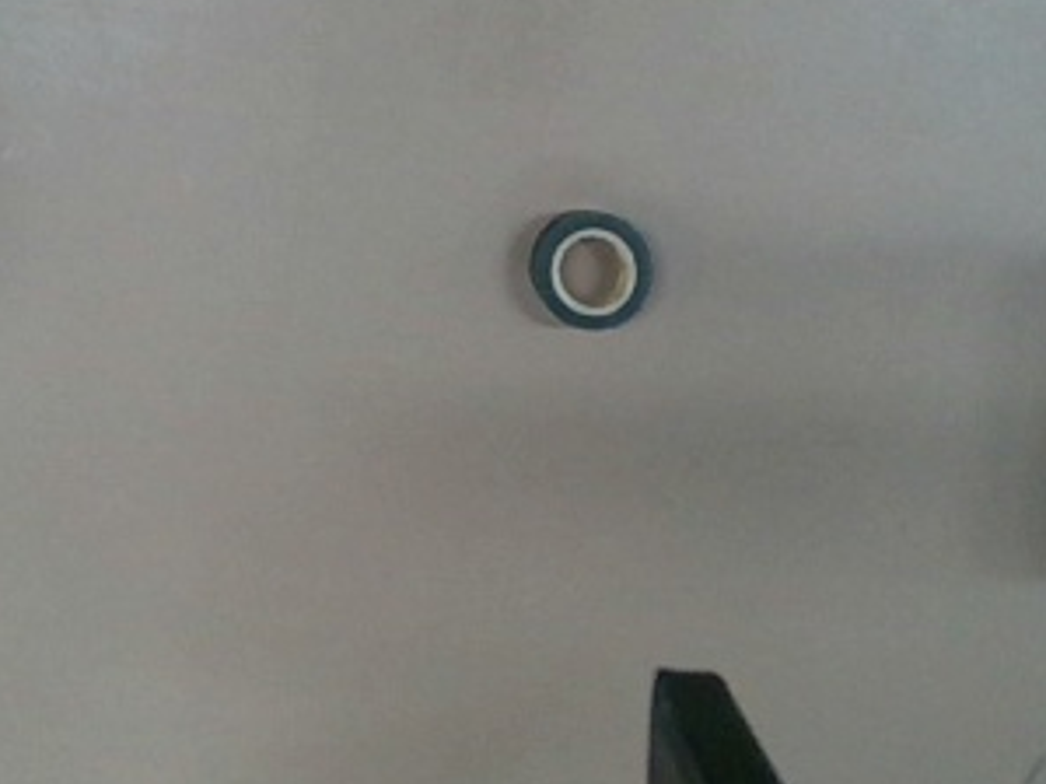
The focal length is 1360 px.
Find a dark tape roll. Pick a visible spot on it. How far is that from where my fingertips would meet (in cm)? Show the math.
Where the fingertips would meet: pixel (251, 758), depth: about 16.4 cm
Dark tape roll: pixel (599, 239), depth: about 61.4 cm
Ahead = object depth - fingertip depth = 61.4 - 16.4 = 45.0 cm
Right of the fingertips: about 13.0 cm
Down from the fingertips: about -6.5 cm
Distance = sqrt(ahead^2 + right^2 + down^2) = sqrt(45.0^2 + 13.0^2 + (-6.5)^2) = 47.3 cm
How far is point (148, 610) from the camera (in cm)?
64.3
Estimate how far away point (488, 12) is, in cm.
60.6
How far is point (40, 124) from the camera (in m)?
0.613
